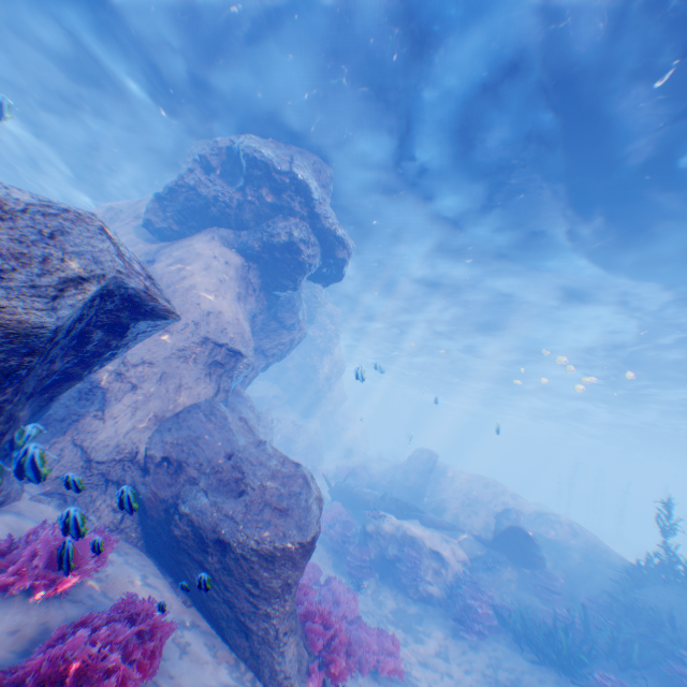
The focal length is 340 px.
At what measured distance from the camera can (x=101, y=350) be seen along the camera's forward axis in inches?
191

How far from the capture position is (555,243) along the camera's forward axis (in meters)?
13.3

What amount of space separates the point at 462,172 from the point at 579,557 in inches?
629

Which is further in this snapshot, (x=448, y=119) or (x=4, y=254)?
(x=448, y=119)

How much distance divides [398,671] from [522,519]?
12920 millimetres

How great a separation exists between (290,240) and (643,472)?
103634mm

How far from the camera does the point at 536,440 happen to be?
78.3 m

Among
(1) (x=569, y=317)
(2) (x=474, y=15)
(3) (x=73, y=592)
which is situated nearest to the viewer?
(3) (x=73, y=592)

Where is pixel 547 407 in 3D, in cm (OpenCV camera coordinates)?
(2478, 774, 4162)

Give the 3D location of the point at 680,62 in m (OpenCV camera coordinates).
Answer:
(6.93, -5.78, 7.07)

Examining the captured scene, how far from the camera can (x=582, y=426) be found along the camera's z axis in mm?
47125

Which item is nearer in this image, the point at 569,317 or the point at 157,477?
the point at 157,477

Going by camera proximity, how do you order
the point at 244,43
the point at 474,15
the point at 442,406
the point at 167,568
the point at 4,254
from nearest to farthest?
the point at 4,254, the point at 167,568, the point at 474,15, the point at 244,43, the point at 442,406

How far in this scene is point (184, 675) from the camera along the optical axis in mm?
4125

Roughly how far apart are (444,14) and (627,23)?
11.6 feet

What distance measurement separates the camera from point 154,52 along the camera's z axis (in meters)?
10.3

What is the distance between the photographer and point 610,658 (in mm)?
10125

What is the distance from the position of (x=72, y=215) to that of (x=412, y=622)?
557 inches

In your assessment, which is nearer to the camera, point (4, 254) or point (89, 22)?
point (4, 254)

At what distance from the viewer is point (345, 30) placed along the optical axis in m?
8.27

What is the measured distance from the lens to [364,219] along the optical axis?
50.6ft

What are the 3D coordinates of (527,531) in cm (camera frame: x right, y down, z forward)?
(713, 730, 1330)

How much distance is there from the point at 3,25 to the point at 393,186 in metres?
13.5
